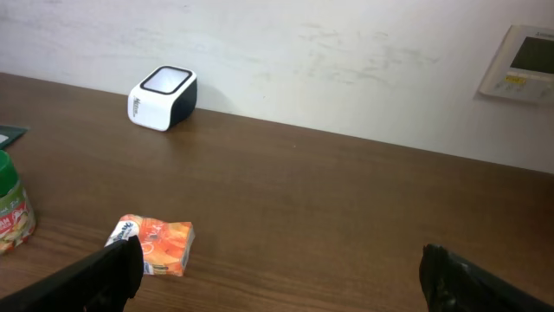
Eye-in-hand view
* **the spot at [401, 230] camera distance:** 0.374 m
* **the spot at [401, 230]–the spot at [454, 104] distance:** 0.344 m
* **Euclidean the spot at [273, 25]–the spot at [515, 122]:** 0.529 m
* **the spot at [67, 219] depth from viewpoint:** 0.312 m
